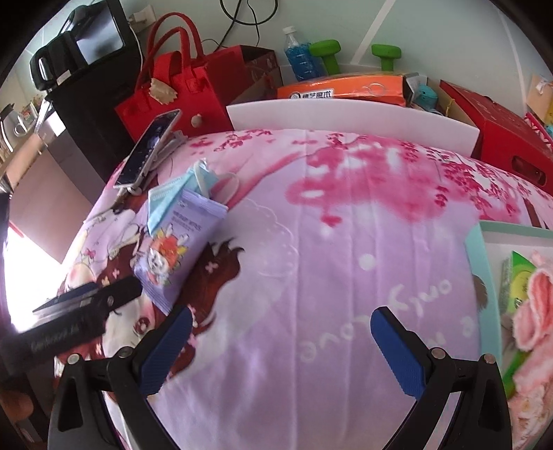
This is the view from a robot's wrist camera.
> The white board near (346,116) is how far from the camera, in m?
~0.272m
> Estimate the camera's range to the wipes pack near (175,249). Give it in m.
~0.165m
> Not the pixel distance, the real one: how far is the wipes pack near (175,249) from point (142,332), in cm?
~8.5cm
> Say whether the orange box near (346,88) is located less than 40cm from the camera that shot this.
Yes
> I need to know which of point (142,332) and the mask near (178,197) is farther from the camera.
The mask near (178,197)
